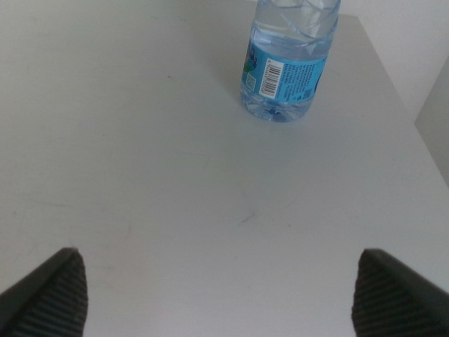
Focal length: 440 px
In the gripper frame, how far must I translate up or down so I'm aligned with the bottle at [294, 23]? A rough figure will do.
Just 50mm up.

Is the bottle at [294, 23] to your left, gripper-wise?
Nope.

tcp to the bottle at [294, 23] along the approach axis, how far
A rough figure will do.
Looks like 250mm.

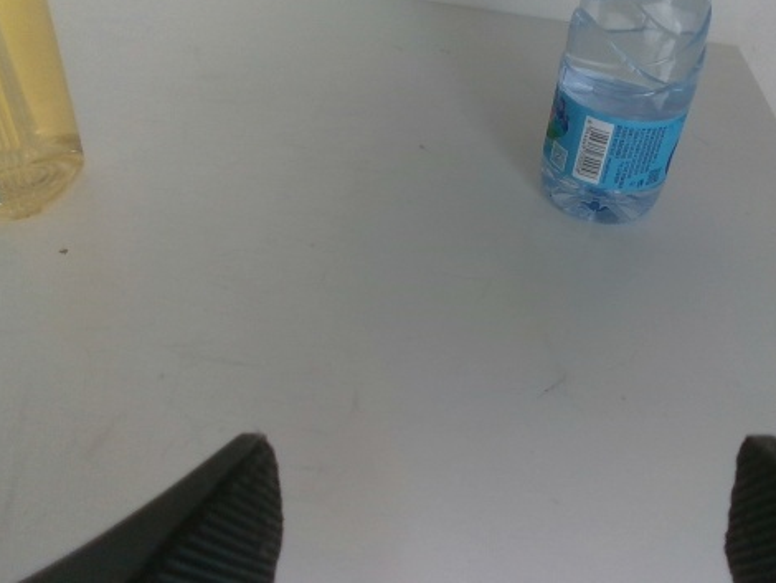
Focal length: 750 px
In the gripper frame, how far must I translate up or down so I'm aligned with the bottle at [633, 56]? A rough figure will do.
Just 50mm up.

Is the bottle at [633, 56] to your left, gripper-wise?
Nope.

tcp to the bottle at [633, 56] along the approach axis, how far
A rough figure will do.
Looks like 248mm.

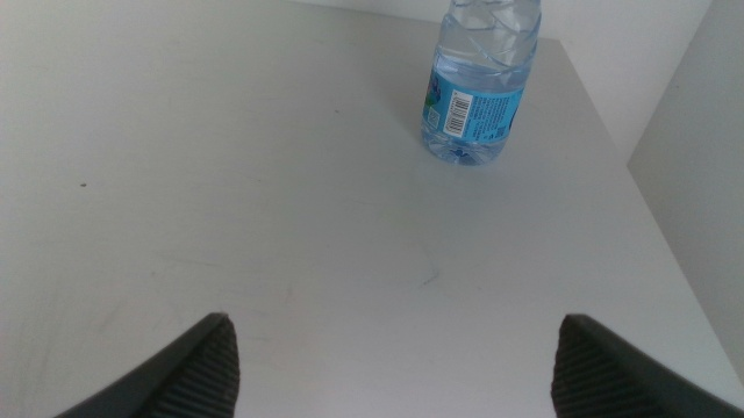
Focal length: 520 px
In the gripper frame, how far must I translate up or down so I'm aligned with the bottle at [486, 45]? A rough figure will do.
Just 51mm up.

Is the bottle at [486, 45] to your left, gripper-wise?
Nope.

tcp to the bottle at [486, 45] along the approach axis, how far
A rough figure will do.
Looks like 250mm.

